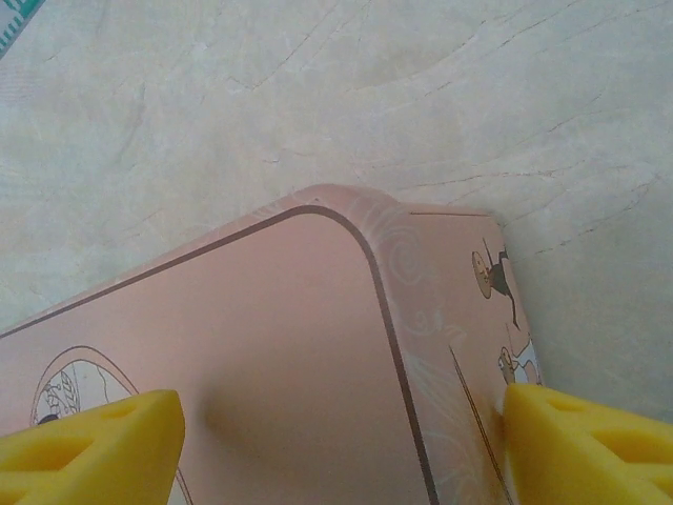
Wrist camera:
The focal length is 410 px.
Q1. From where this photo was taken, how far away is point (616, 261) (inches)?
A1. 5.0

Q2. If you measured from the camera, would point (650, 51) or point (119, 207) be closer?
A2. point (650, 51)

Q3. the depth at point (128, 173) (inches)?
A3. 10.6

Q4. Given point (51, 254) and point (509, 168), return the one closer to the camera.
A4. point (509, 168)

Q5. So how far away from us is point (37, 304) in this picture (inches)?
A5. 14.1

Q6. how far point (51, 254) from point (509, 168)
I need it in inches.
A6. 13.9

